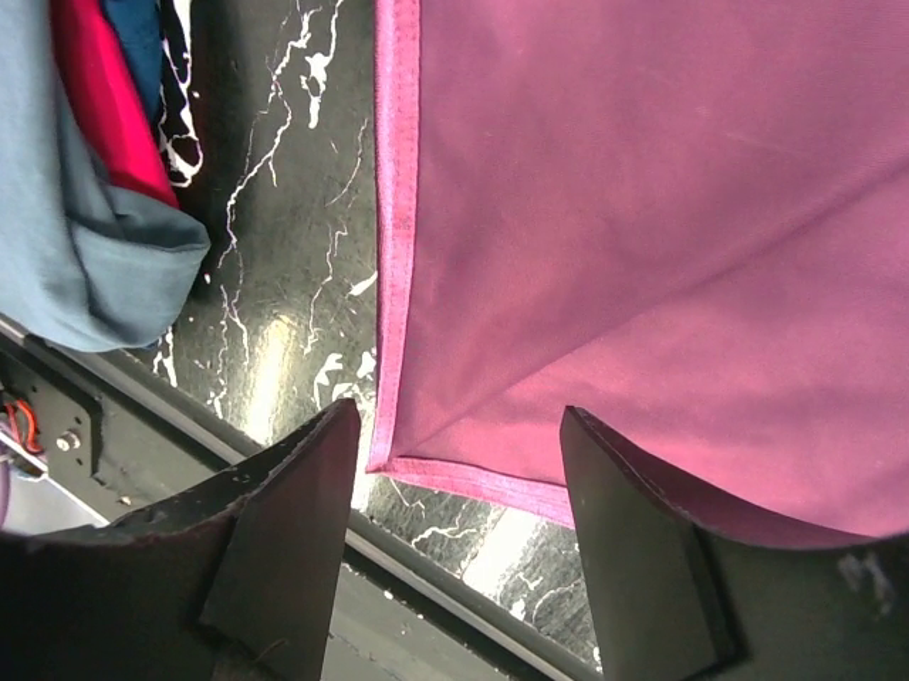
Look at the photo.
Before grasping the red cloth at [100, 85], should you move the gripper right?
No.
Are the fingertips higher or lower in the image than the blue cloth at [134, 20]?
Lower.
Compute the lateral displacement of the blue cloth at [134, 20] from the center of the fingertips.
Left by 0.12 m.
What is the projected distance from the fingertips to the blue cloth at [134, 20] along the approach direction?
0.15 m.
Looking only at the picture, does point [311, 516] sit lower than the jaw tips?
Yes.
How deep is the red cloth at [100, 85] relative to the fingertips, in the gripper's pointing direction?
0.14 m.
